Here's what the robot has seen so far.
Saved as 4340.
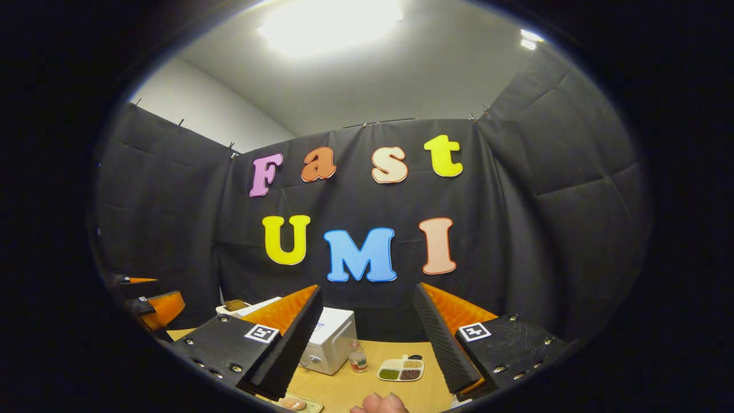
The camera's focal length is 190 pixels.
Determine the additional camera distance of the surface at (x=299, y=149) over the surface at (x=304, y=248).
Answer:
about 17.2 cm
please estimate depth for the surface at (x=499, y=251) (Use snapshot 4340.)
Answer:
about 63.5 cm
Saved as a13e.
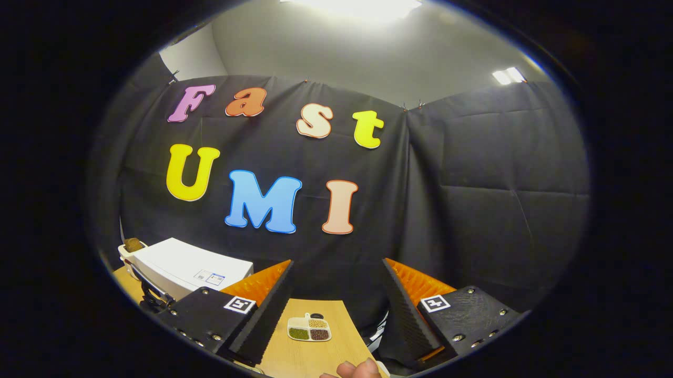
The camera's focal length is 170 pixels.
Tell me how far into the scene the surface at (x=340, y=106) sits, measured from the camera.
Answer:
about 85.5 cm
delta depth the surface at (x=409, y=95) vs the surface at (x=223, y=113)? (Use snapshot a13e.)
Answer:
about 45.4 cm
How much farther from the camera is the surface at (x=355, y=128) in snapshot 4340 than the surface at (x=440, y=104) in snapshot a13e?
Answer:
32.8 cm
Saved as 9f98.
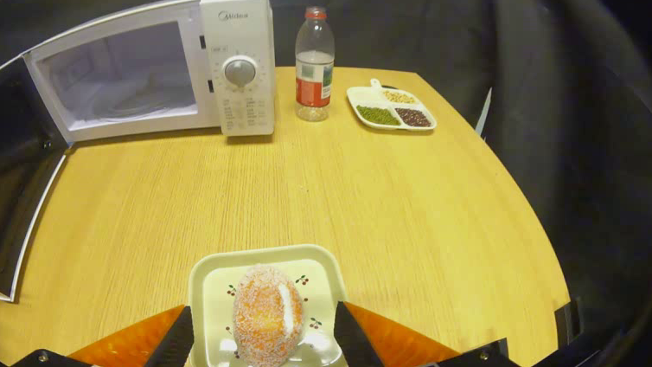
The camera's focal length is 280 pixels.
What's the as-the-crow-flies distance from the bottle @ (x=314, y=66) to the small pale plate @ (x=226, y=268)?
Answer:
about 34.3 cm
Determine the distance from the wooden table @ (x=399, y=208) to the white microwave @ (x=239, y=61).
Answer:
about 28.9 cm
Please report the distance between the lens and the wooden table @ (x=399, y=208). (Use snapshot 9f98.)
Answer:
about 34.5 cm
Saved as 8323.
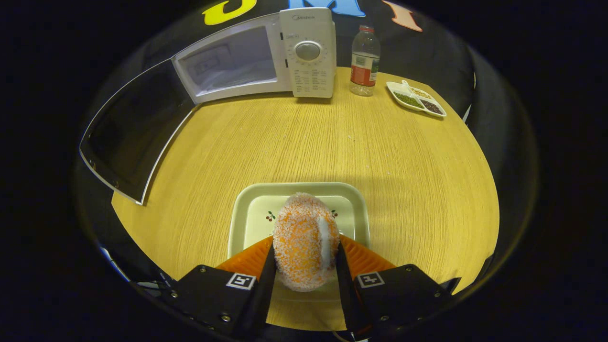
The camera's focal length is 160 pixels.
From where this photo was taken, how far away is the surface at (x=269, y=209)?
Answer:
about 17.6 cm
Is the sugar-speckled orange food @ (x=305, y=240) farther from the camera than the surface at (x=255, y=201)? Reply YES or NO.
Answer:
NO
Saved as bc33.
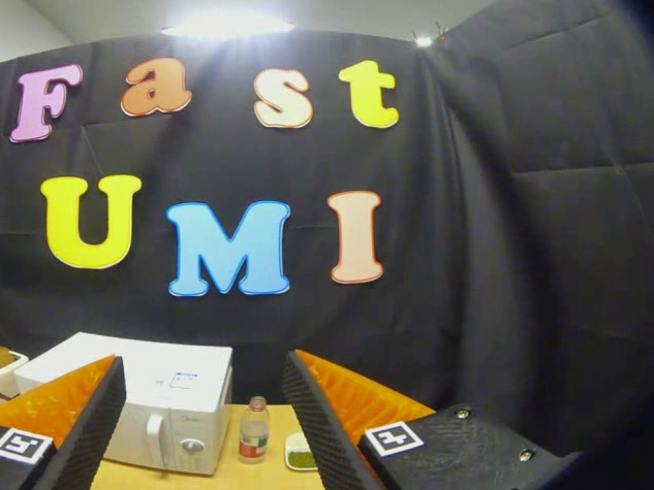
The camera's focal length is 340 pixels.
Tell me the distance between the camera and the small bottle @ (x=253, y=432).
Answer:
about 52.8 cm
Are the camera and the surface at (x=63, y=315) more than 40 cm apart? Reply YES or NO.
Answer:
YES
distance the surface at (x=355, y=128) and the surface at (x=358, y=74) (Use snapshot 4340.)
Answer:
about 142.1 cm
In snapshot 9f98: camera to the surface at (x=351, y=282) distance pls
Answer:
about 26.7 cm
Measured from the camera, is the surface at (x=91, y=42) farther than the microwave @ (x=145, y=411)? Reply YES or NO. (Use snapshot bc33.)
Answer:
YES
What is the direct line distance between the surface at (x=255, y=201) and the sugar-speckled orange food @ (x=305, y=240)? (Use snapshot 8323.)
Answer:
about 10.1 cm
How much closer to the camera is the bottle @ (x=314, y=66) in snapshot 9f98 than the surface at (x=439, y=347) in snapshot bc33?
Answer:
57.0 cm
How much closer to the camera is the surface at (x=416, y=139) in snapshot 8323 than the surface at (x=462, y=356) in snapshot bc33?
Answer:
59.4 cm
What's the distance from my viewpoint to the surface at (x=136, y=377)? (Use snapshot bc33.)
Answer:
about 49.5 cm
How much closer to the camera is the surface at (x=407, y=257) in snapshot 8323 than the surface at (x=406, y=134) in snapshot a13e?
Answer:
81.4 cm
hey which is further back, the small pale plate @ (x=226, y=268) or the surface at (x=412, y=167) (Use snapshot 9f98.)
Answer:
the surface at (x=412, y=167)
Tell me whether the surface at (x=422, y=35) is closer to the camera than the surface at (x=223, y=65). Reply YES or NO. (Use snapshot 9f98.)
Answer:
NO
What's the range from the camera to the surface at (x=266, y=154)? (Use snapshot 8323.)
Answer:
about 22.4 cm
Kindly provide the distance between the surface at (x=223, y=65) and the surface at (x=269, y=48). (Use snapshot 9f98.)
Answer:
about 6.3 cm
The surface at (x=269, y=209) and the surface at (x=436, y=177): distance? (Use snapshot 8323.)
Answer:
about 25.1 cm
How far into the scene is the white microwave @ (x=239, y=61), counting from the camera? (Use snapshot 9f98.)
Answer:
about 30.3 cm
